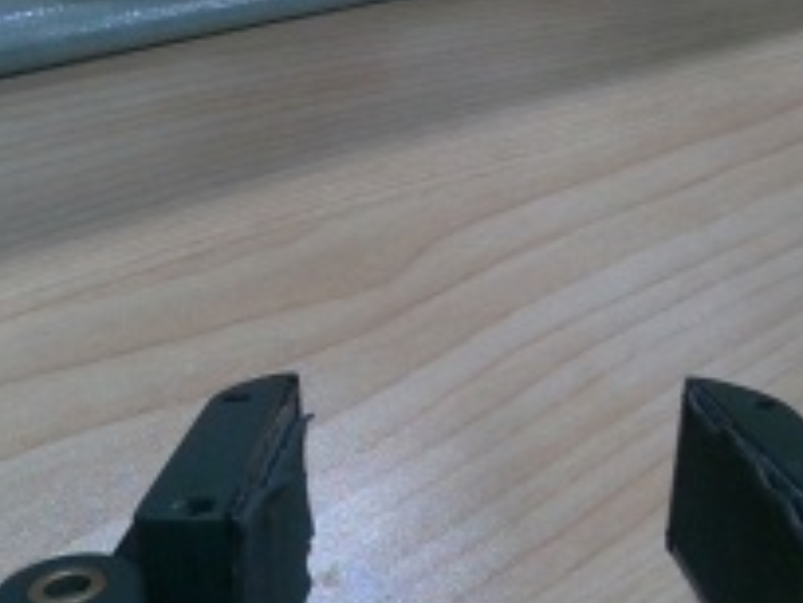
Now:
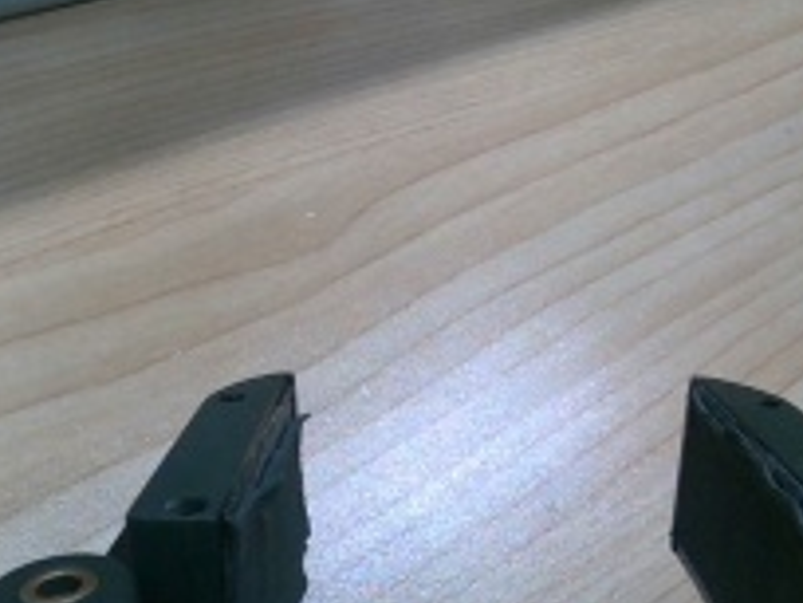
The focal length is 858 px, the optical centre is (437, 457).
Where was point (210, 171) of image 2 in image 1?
[282, 207]
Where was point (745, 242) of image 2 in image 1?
[774, 293]
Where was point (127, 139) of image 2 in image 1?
[206, 174]
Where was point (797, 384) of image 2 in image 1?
out of view
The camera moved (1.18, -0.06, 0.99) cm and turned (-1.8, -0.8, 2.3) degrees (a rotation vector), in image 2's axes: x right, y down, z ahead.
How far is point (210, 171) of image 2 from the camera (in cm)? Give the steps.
In image 1: (282, 207)
Lens distortion: small
With the camera's turn undone = (282, 207) rotated by (1.8, 0.8, -2.3) degrees = (282, 184)
Shift in x = 282 - 210 = 72 px
Pixels from centre = 282 - 437 = -155 px
Depth = (focal length · move right - pixels from centre · move ahead) / shift = (858 · 1.18 - (-155) · 0.99) / 72 = (1012.44 - (-153.45)) / 72 = 1165.89 / 72 = 16.2 cm
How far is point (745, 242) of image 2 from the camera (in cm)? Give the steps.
In image 1: (774, 293)
Lens distortion: small
With the camera's turn undone = (774, 293) rotated by (1.8, 0.8, -2.3) degrees = (783, 250)
Shift in x = 783 - 745 = 38 px
Pixels from centre = 783 - 437 = 346 px
Depth = (focal length · move right - pixels from centre · move ahead) / shift = (858 · 1.18 - 346 · 0.99) / 38 = (1012.44 - 342.54) / 38 = 669.9 / 38 = 17.6 cm
